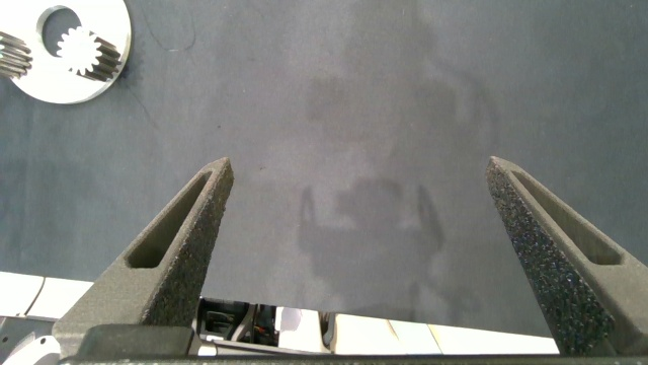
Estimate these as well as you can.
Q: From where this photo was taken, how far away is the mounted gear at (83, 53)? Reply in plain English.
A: 28.6 cm.
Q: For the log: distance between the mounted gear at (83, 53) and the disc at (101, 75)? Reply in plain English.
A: The distance is about 2.3 cm.
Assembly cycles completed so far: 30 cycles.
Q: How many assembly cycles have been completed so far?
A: 30 cycles.
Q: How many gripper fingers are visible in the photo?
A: Two gripper fingers are visible.
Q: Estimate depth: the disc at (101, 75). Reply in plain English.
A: Maybe 30.4 cm.
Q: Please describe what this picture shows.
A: Two dark, speckled gripper fingers extend over a dark grey surface, with a pale round plate carrying gears in the upper left corner and shadows cast across the middle.
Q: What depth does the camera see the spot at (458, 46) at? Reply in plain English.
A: 29.4 cm.
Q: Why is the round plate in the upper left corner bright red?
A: The round plate is not red; it is a pale cream or silvery colour.
